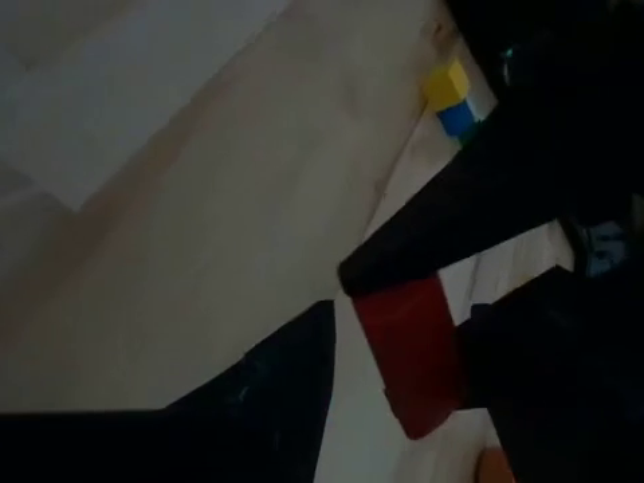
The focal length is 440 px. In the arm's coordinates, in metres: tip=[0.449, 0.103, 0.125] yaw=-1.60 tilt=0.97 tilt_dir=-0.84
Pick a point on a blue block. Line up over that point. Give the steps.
Blue block: pixel (456, 116)
Spot straight below the gripper: (170, 335)
Offset right in the image: about 0.241 m
Offset up in the image: about 0.210 m
Image right, in the arm's axes = (cos(yaw), sin(yaw)) = (cos(-1.60), sin(-1.60)) = (-0.029, -1.000)
Image up, in the arm's axes = (-sin(yaw), cos(yaw)) = (1.000, -0.029)
Move = offset right * image right + offset up * image up = 0.241 * (-0.029, -1.000) + 0.210 * (1.000, -0.029) = (0.203, -0.247) m
Goal = tip + move = (0.449, 0.103) + (0.203, -0.247) = (0.652, -0.144) m
Distance to move = sqrt(0.203^2 + (-0.247)^2) = 0.320 m
Lined up already (within 0.02 m)? 0.320 >= 0.02, so no
